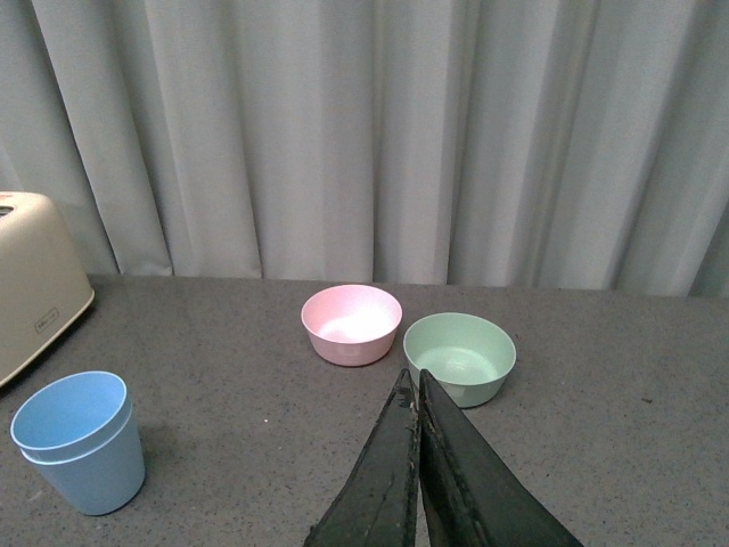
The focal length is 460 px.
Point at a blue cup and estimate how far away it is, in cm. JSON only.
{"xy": [82, 467], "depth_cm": 32.8}
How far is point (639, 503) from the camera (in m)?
0.379
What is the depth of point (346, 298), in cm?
60.0
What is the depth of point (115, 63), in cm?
54.7
